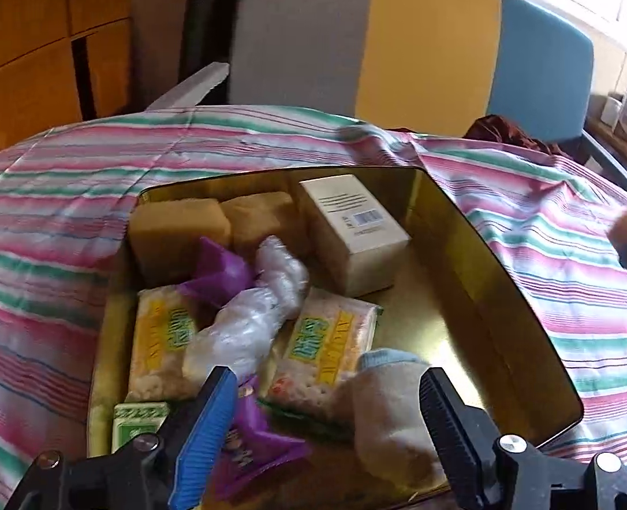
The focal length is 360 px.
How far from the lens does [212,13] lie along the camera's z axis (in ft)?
2.86

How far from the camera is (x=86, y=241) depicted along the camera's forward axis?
1.022 feet

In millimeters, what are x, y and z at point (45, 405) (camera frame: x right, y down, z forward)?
(-193, 102, 183)

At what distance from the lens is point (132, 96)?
3.808ft

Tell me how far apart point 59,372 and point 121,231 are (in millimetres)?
161

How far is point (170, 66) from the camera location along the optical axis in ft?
3.74

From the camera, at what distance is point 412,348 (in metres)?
0.24

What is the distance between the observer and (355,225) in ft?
0.86

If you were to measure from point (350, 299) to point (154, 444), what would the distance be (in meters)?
0.19

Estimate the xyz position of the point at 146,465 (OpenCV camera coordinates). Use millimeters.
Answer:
(-38, 46, 63)

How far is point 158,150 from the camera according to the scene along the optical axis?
17.81 inches

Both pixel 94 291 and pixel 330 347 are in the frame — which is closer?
pixel 330 347

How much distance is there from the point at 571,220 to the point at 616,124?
1040 millimetres

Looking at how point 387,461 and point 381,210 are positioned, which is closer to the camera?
point 387,461

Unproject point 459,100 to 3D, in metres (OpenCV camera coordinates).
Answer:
(0.410, -0.445, 0.884)

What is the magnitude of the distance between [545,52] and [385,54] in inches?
19.68

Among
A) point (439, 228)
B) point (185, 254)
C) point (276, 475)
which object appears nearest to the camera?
point (276, 475)

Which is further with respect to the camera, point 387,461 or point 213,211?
point 213,211

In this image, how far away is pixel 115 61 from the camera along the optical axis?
97.6cm

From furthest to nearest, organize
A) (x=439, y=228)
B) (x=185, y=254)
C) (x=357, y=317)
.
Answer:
(x=439, y=228) > (x=185, y=254) > (x=357, y=317)

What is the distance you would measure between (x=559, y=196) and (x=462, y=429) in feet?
1.61

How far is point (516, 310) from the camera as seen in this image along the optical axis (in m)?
0.22

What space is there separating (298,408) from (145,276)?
0.16 m
